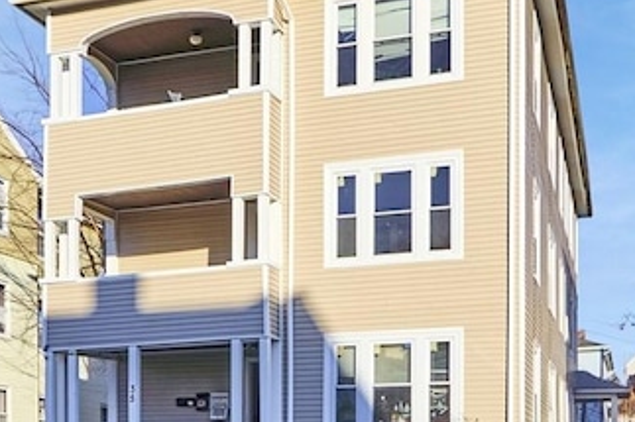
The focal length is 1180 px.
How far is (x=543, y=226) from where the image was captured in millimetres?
23495

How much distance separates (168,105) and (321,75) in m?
2.76

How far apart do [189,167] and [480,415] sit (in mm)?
6433

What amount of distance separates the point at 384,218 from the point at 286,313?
2.35m

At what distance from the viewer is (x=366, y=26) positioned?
20469mm

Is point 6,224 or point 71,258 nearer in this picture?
point 71,258

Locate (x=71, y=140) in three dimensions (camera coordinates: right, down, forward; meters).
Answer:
(-4.47, -1.29, 21.32)

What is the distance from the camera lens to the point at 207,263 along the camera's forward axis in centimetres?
2218

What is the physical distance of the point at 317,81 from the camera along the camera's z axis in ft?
68.1

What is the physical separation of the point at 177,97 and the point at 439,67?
5.42 metres

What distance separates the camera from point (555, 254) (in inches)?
1051

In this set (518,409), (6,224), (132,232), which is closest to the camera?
(518,409)

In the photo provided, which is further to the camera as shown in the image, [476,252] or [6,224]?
[6,224]

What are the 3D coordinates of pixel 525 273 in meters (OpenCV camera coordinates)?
(3.44, 1.04, 19.64)

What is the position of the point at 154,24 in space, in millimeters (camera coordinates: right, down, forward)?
(-2989, -3422, 21529)

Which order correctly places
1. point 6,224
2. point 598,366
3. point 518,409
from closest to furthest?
point 518,409 → point 6,224 → point 598,366

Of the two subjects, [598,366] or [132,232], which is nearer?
[132,232]

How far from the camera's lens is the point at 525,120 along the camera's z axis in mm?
19541

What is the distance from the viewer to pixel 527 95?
65.4ft

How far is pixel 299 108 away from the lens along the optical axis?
2079 centimetres

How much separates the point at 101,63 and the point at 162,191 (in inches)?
137

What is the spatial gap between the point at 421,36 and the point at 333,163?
2.64m

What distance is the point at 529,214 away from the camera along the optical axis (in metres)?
20.2
